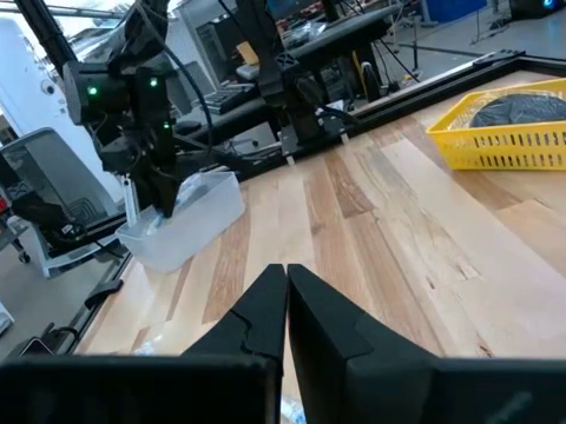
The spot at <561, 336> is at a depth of 9.9 inches.
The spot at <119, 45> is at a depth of 18.7 inches.
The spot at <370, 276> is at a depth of 14.4 inches.
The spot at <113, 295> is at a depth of 21.3 inches.
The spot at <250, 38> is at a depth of 25.5 inches.
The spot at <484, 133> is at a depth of 16.3 inches.
